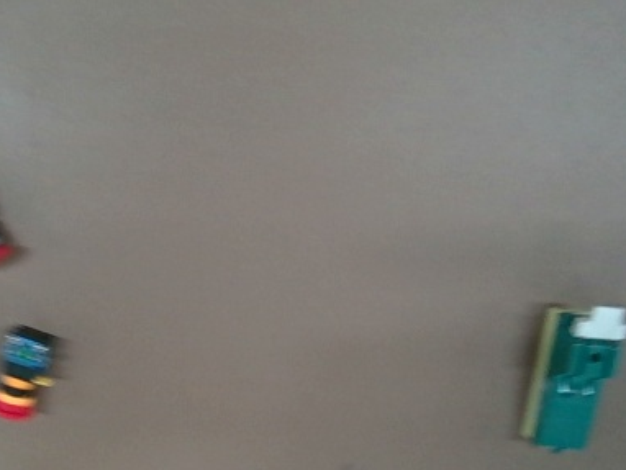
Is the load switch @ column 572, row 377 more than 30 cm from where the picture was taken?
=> Yes.
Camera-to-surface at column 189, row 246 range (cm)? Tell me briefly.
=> 53.6 cm.
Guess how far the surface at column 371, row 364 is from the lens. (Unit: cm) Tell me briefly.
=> It's about 57.0 cm away.
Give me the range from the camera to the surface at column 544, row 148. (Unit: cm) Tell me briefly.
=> Depth: 56.7 cm.
